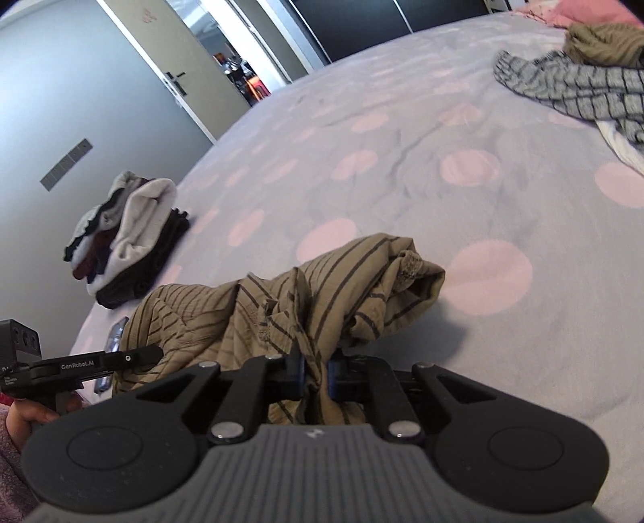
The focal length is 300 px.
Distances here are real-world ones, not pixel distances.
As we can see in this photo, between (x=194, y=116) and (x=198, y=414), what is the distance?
2386 mm

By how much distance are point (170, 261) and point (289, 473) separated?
1.968ft

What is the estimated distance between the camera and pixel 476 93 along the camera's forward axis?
391mm

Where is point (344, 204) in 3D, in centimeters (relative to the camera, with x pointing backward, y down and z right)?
(-36.0, -8.2, 3.3)

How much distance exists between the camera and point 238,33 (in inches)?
107.59

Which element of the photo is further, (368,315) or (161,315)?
(161,315)

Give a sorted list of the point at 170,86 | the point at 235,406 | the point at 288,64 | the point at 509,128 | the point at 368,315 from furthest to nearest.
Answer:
the point at 288,64, the point at 170,86, the point at 509,128, the point at 368,315, the point at 235,406

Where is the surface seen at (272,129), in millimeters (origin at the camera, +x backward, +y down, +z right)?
(-835, -430, -136)

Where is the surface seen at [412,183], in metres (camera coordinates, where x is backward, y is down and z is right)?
(-0.320, -0.101, 0.108)

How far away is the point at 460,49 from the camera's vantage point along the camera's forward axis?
60.1 centimetres

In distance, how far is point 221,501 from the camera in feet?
0.12

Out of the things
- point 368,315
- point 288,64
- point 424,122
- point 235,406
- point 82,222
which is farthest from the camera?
point 288,64

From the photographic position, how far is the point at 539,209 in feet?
0.68

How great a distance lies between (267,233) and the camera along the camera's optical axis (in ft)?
1.35

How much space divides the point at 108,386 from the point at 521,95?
81.4 cm

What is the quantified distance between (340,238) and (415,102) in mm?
348

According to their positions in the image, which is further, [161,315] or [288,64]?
[288,64]

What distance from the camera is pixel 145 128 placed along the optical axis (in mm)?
1660

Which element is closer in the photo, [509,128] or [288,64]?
[509,128]

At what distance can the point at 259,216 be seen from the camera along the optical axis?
0.46m

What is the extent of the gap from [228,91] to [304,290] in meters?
2.83

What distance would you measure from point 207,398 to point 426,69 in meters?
0.80

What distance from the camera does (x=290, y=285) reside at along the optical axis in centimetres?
12.7
